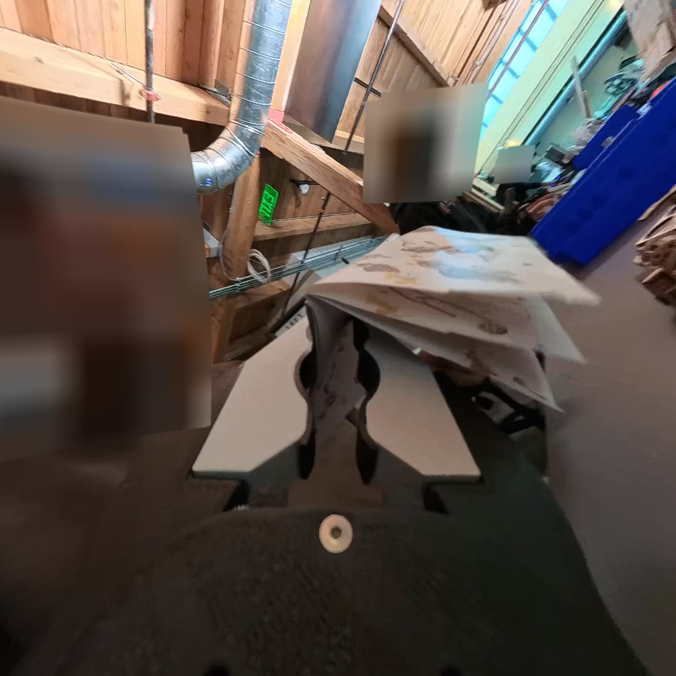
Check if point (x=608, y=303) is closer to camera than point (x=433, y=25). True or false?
True.
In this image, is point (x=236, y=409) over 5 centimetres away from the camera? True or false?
True.
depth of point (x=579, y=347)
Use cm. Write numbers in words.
Thirty-two centimetres.
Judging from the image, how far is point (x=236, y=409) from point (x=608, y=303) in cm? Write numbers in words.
Forty-five centimetres.
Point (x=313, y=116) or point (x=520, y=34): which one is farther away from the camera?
Point (x=520, y=34).
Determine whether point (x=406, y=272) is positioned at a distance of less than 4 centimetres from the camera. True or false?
False.
